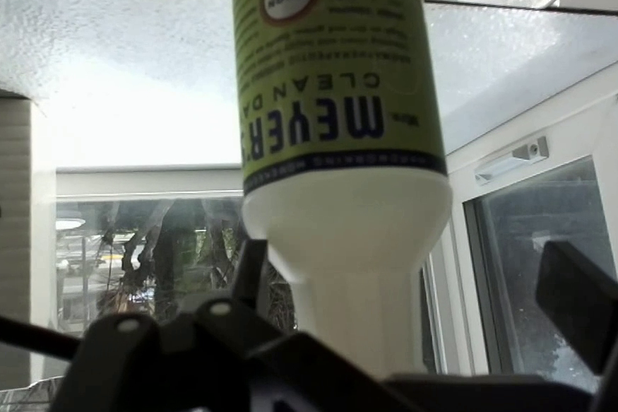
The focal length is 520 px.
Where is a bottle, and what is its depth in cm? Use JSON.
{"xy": [342, 152], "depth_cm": 14.6}
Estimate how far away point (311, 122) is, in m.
0.149
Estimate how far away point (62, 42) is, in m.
0.268
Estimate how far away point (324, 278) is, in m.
0.153
